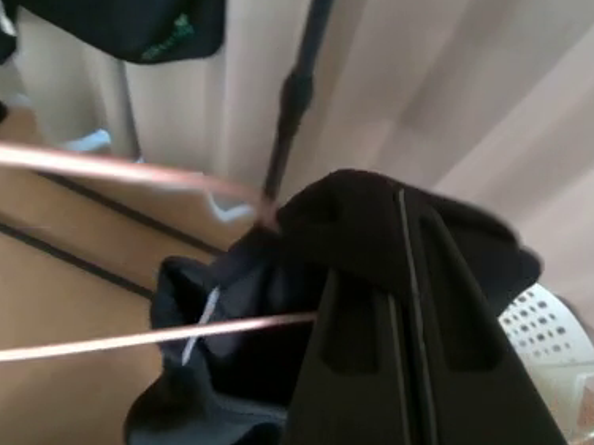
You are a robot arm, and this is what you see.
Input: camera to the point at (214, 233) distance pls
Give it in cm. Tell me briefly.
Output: The point at (214, 233) lies at roughly 132.2 cm from the camera.
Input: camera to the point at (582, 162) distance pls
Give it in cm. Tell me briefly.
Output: The point at (582, 162) lies at roughly 68.5 cm from the camera.
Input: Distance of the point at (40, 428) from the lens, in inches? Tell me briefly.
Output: The camera sees the point at (40, 428) at a depth of 42.5 in.
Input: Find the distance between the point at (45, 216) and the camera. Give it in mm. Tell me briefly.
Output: In this image, the depth of the point at (45, 216) is roughly 1263 mm.
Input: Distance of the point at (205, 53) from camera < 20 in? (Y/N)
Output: N
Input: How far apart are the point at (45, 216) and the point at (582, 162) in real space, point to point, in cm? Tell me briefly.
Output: Taking depth into account, the point at (45, 216) and the point at (582, 162) are 114.9 cm apart.
